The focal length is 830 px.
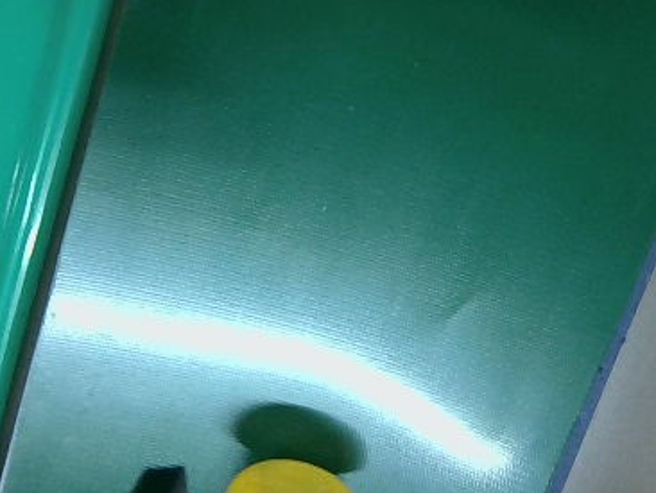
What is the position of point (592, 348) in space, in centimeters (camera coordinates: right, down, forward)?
(7.4, 2.8, 23.1)

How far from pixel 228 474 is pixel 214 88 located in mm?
111

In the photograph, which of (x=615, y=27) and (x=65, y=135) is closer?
(x=615, y=27)

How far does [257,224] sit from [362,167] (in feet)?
0.104

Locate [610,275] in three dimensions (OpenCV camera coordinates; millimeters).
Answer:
(77, 8, 225)

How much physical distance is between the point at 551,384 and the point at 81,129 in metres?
0.159

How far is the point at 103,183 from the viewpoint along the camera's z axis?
217 mm

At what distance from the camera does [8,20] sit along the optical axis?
26.4cm

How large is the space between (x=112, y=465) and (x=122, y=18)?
125 mm

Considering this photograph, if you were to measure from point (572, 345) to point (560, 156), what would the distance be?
54 mm

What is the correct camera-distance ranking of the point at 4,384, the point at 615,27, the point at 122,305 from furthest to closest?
the point at 4,384
the point at 122,305
the point at 615,27

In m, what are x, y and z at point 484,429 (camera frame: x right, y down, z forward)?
(0.045, 0.052, 0.240)

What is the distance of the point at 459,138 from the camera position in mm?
214

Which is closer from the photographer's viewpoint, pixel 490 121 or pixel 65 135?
pixel 490 121

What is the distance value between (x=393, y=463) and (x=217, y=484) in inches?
2.00

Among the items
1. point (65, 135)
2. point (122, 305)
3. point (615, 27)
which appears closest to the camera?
point (615, 27)

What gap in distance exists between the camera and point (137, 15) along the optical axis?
0.204 m

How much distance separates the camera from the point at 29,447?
24.2cm

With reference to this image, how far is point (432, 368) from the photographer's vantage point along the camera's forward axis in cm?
23.4

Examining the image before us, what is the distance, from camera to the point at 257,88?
8.27 inches

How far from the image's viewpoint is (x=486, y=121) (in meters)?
0.212

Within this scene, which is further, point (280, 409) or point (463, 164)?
point (280, 409)

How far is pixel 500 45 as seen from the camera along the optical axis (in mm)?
206
